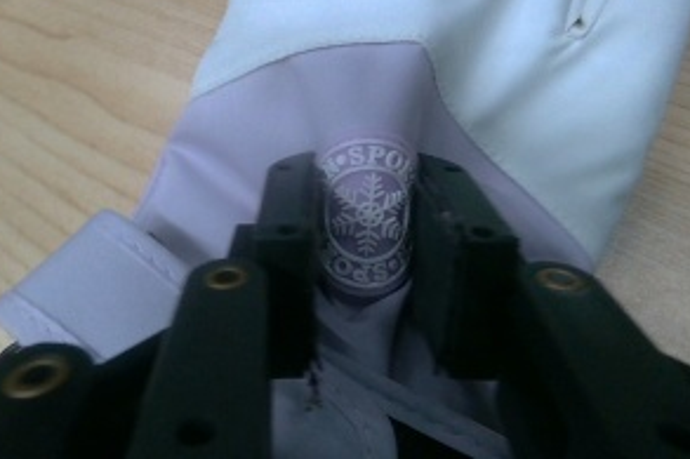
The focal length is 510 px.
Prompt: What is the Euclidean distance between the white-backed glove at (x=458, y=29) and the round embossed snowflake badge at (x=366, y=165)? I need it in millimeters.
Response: 29 mm

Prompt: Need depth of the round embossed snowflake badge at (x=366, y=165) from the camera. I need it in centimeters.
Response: 8.7 cm

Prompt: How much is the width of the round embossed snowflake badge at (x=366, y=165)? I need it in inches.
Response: 0.6 in

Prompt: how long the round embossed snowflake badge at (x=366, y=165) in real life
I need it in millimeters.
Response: 27 mm

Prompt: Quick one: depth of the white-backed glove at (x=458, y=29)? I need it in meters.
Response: 0.090 m

